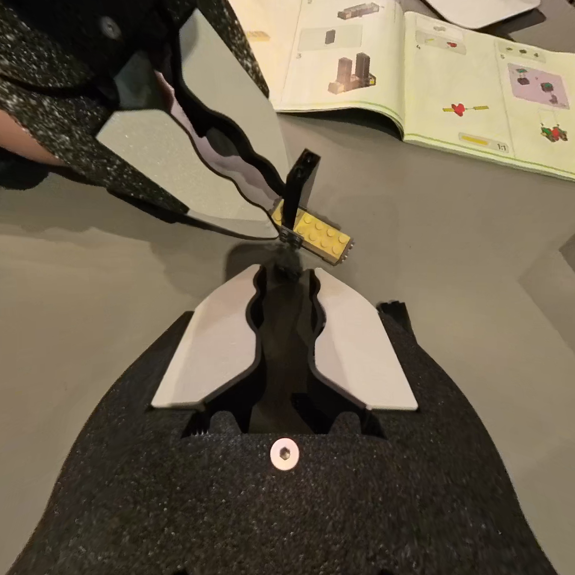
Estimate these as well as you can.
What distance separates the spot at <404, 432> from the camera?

6 centimeters

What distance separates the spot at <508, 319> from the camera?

17 centimeters

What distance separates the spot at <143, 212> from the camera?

15 centimeters

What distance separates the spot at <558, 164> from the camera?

21 centimeters

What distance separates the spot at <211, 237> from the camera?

16 centimeters

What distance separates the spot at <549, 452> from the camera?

14 centimeters

